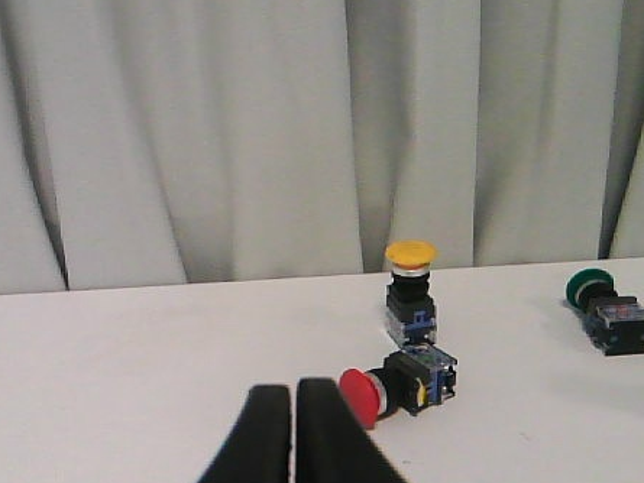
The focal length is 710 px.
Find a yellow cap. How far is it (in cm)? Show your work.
Pixel: (413, 255)
Edges: (385, 255), (436, 255)
Size in the image = 436 − 385 = 51 px
Real size ≈ 3.8 cm
Distance from the camera = focal length × real size ÷ size in the image = 710 × 3.8 ÷ 51 = 52.9 cm
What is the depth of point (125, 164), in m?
0.631
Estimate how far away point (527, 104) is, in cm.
62.0
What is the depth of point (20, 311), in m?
0.659
